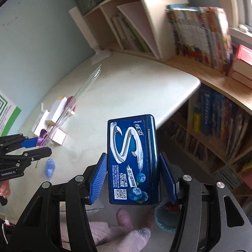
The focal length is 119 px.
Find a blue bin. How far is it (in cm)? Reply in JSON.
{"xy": [165, 220], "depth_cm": 51.5}
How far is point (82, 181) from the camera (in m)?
0.072
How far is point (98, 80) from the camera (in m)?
0.410
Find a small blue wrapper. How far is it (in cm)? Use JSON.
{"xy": [50, 168], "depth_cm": 25.0}
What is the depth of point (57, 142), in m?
0.292
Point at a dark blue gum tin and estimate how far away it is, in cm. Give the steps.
Location: (132, 161)
Opposite edges: (106, 160), (158, 159)
Size in the image = sqrt((158 - 106)**2 + (160 - 159)**2) = 52 px
Physical size ~ 4.9 cm
Distance from the camera = focal length * physical size / size in the image = 119 * 4.9 / 52 = 11.2 cm
